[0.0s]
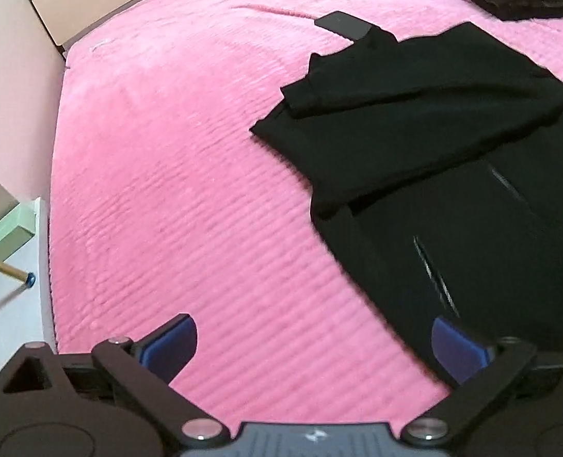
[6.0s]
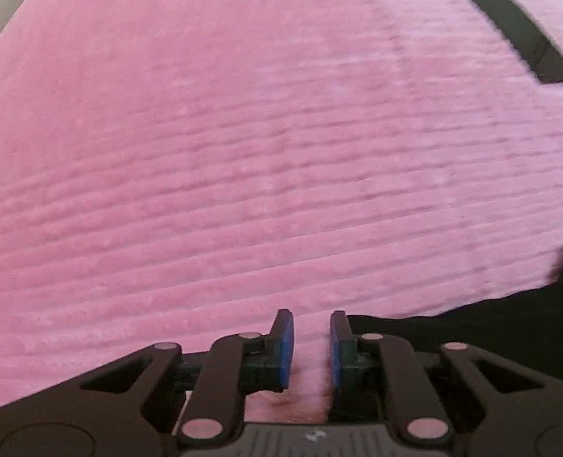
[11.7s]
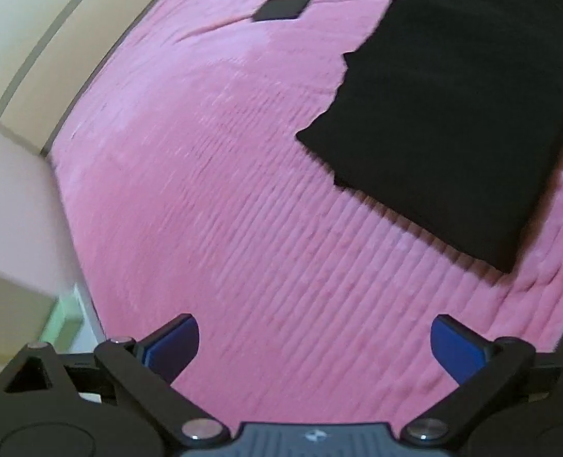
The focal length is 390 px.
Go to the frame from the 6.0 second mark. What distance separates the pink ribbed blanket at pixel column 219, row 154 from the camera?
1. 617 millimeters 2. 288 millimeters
2.
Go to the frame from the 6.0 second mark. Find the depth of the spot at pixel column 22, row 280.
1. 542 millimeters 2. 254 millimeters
2.
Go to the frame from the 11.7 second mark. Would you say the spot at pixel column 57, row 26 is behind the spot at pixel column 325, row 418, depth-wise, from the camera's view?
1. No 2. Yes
2.
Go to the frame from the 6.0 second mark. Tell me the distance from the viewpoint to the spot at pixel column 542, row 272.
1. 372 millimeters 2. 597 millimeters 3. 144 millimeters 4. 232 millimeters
4.
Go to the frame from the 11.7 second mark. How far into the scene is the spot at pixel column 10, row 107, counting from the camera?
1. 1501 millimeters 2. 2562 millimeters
1.
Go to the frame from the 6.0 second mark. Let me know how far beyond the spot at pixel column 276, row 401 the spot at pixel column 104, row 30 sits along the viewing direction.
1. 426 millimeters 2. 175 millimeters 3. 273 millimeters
2.
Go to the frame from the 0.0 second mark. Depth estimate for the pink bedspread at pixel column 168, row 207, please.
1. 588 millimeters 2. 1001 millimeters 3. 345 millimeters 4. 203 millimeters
1.
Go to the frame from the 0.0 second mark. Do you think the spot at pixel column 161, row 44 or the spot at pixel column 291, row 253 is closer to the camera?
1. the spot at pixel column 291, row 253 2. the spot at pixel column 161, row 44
1.
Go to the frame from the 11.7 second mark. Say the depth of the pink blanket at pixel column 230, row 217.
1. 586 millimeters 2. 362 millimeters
1.
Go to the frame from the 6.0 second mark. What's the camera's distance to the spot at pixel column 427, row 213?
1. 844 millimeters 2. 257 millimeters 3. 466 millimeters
2.
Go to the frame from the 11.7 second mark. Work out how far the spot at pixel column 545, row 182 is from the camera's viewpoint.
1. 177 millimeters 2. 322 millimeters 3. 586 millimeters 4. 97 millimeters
2.
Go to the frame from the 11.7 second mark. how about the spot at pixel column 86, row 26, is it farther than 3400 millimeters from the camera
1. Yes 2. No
2.
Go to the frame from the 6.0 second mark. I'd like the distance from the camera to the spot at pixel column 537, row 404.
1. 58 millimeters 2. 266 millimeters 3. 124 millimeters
1.
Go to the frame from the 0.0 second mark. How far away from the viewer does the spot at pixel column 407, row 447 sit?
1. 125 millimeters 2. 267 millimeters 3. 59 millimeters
3.
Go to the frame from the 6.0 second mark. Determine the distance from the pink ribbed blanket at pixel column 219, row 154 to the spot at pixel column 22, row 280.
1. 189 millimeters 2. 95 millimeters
1.
